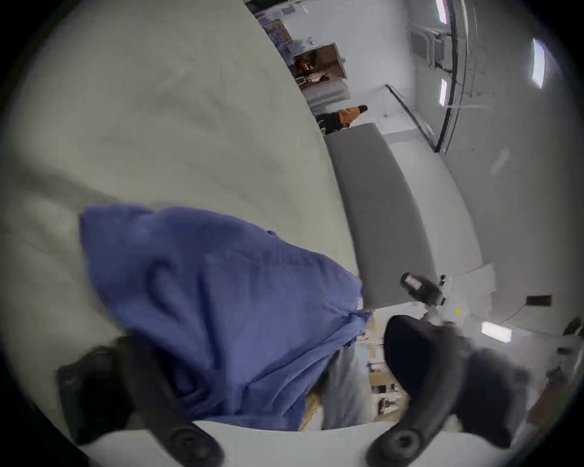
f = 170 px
What's the depth to the spot at pixel (388, 177)? Measure in inches. Roughly is fine.
~40 in
Give the depth of the spot at pixel (417, 124) relative to the camera. Measure in inches. Roughly is fine.
~158 in
Please identify which of the spot at pixel (409, 173) and the spot at pixel (355, 371) is nearest the camera.
the spot at pixel (355, 371)
In terms of distance to the camera, which is greater: the spot at pixel (393, 145) or the spot at pixel (380, 188)?
the spot at pixel (393, 145)
Judge whether the spot at pixel (382, 171) lies more than 90 in away from the camera.
no
